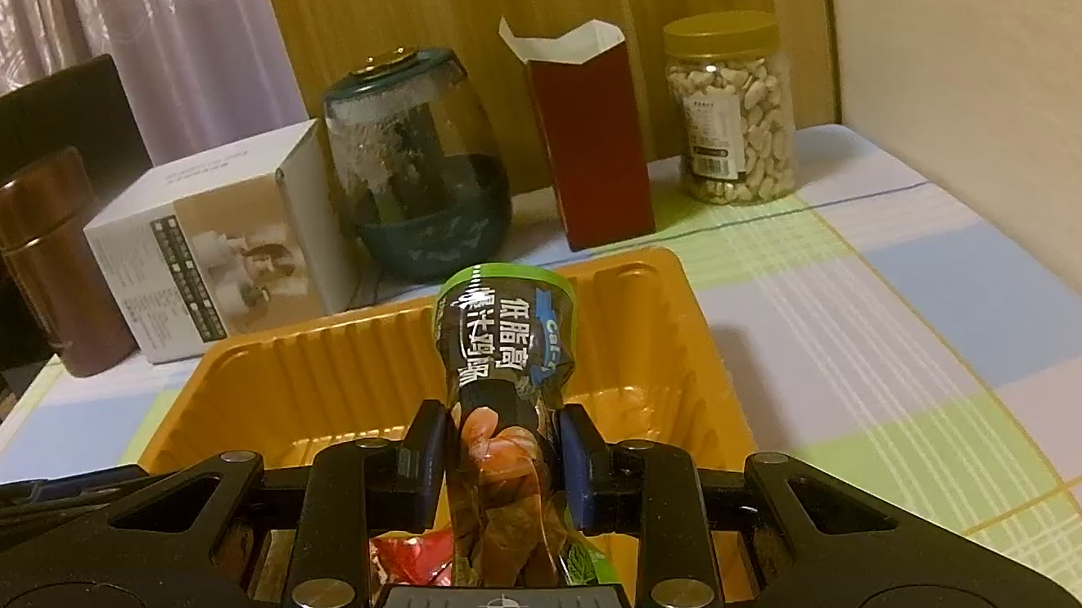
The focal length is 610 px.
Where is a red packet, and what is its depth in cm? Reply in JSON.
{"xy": [583, 87], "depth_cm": 39.4}
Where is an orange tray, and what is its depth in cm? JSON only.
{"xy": [282, 393], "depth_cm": 33.8}
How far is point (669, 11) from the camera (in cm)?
49.8
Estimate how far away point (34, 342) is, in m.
0.733
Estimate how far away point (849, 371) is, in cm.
27.9
